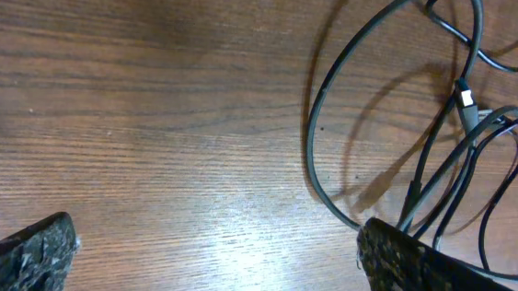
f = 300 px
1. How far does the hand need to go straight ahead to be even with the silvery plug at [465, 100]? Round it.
0.11 m
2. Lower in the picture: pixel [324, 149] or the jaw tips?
the jaw tips
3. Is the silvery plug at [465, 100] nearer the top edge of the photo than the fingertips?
yes
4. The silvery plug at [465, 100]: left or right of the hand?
right
